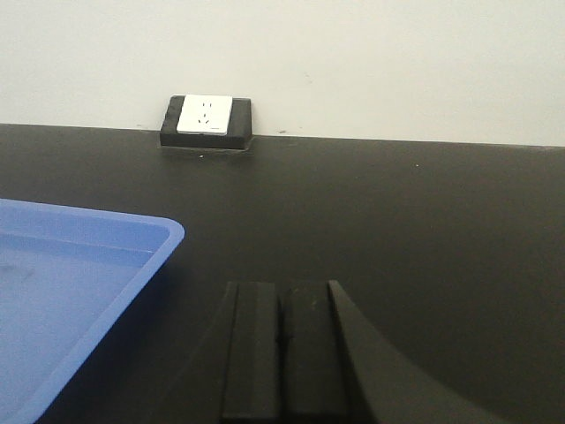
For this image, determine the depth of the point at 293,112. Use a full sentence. The distance between the lens and the point at 293,112 is 820mm.
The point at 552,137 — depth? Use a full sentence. In camera coordinates, the point at 552,137 has a depth of 802mm.
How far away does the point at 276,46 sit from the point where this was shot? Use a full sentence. The depth of the point at 276,46 is 770mm.
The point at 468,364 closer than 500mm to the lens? Yep.
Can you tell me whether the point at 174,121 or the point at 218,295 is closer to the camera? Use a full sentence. Depth-wise, of the point at 174,121 and the point at 218,295, the nearer is the point at 218,295.
